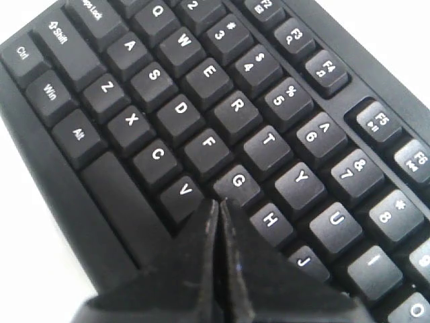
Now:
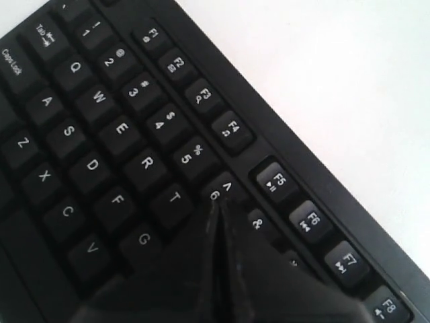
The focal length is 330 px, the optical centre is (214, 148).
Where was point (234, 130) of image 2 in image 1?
[330, 70]
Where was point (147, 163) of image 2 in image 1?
[237, 106]
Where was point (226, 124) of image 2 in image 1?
[321, 64]
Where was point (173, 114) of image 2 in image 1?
[262, 55]
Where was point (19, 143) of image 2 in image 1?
[103, 87]
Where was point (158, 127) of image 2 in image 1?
[247, 69]
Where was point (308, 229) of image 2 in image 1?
[415, 168]
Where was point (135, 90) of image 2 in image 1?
[221, 32]
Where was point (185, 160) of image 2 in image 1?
[278, 102]
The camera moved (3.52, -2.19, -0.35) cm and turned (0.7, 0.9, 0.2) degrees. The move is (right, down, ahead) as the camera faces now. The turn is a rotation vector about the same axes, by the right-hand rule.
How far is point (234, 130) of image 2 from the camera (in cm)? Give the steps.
In image 1: (330, 70)
Lens distortion: small
With the camera's turn undone = (330, 70) rotated by (-0.7, -0.9, -0.2) degrees = (324, 74)
Shift in x = 324 - 234 = 90 px
Pixels from centre = 324 - 214 = 110 px
Depth = (focal length * move right - pixels from centre * move ahead) / shift = (330 * 3.52 - 110 * (-0.35)) / 90 = (1161.6 - (-38.5)) / 90 = 1200.1 / 90 = 13.3 cm
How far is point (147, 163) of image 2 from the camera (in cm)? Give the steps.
In image 1: (237, 106)
Lens distortion: small
With the camera's turn undone = (237, 106) rotated by (-0.7, -0.9, -0.2) degrees = (232, 110)
Shift in x = 232 - 147 = 85 px
Pixels from centre = 232 - 214 = 18 px
Depth = (focal length * move right - pixels from centre * move ahead) / shift = (330 * 3.52 - 18 * (-0.35)) / 85 = (1161.6 - (-6.3)) / 85 = 1167.9 / 85 = 13.7 cm
